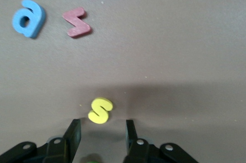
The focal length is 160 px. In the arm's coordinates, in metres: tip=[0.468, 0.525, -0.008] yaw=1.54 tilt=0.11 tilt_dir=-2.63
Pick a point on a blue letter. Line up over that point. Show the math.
Blue letter: at (28, 17)
Going straight down, the gripper lands at: (103, 127)
Error right in the image ≈ -0.076 m
Error up in the image ≈ 0.114 m
Image right, in the arm's axes = (cos(yaw), sin(yaw)) = (cos(1.54), sin(1.54)) = (0.031, 1.000)
Image up, in the arm's axes = (-sin(yaw), cos(yaw)) = (-1.000, 0.031)
Move = error right · image right + error up · image up = -0.076 · (0.031, 1.000) + 0.114 · (-1.000, 0.031) = (-0.116, -0.072) m
New position = tip + move = (0.468, 0.525) + (-0.116, -0.072) = (0.352, 0.453) m
Length of the move = √((-0.116)² + (-0.072)²) = 0.137 m
Lined up to begin with (within 0.02 m)? 0.137 ≥ 0.02, so no
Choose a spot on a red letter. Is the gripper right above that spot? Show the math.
Red letter: at (77, 22)
Going straight down, the gripper lands at: (103, 127)
Error right in the image ≈ -0.024 m
Error up in the image ≈ 0.107 m
Image right, in the arm's axes = (cos(yaw), sin(yaw)) = (cos(1.54), sin(1.54)) = (0.031, 1.000)
Image up, in the arm's axes = (-sin(yaw), cos(yaw)) = (-1.000, 0.031)
Move = error right · image right + error up · image up = -0.024 · (0.031, 1.000) + 0.107 · (-1.000, 0.031) = (-0.108, -0.021) m
New position = tip + move = (0.468, 0.525) + (-0.108, -0.021) = (0.360, 0.504) m
Length of the move = √((-0.108)² + (-0.021)²) = 0.110 m
Lined up (within 0.02 m)? 0.110 ≥ 0.02, so no
